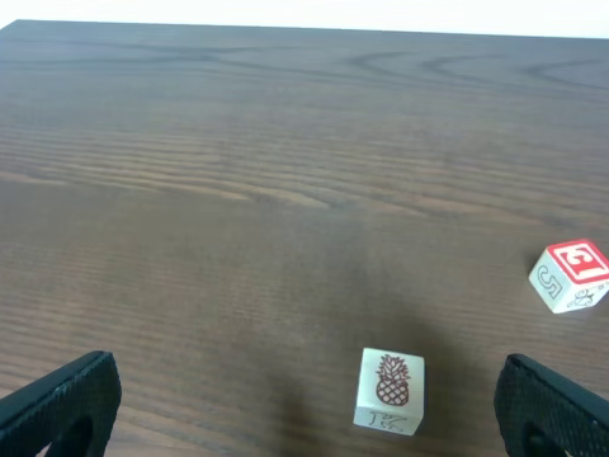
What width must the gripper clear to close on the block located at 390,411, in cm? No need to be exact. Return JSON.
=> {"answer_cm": 3}
